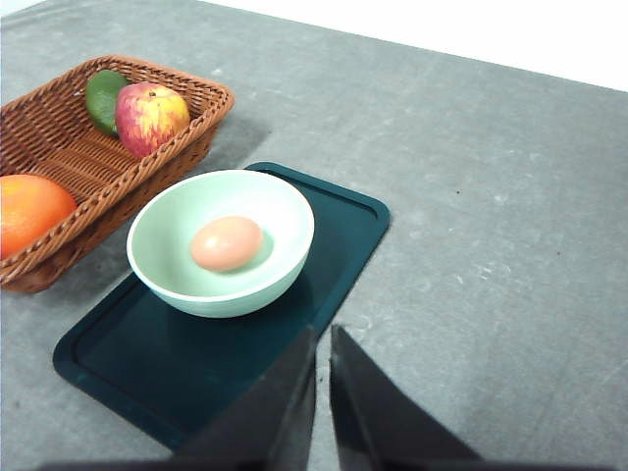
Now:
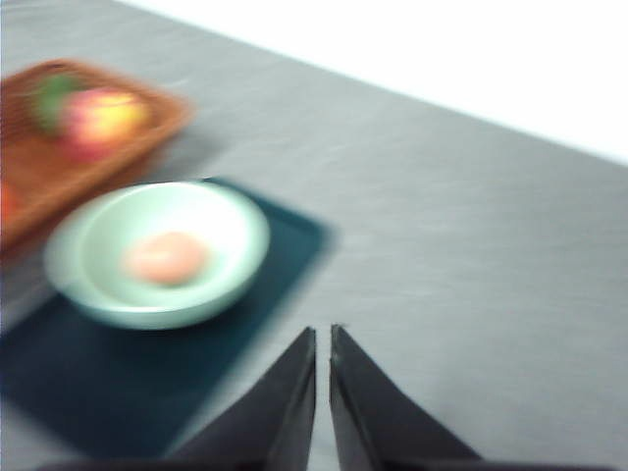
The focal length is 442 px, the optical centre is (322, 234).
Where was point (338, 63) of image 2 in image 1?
[380, 32]
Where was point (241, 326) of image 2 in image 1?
[298, 311]
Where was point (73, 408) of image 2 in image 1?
[142, 397]
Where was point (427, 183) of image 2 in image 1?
[484, 152]
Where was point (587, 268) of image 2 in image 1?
out of view
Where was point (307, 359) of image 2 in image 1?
on the gripper
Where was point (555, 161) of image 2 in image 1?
out of view
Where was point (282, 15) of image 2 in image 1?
out of view
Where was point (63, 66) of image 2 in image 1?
[109, 62]
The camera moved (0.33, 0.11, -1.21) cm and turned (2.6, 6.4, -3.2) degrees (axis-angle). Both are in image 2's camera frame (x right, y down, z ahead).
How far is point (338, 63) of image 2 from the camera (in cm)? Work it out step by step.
Same point in image 1: (380, 32)
Lens distortion: small
Without the rotation = (380, 32) rotated by (-2.6, -6.4, 3.2) degrees = (340, 60)
Shift in y = 60 - 63 = -3 px, too small to triangulate
Depth ≈ 70.8 cm
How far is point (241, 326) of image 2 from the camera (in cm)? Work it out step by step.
Same point in image 1: (298, 311)
Lens distortion: small
Without the rotation = (298, 311) rotated by (-2.6, -6.4, 3.2) degrees = (243, 330)
Shift in y = 330 - 326 = 4 px, too small to triangulate
Depth ≈ 35.1 cm
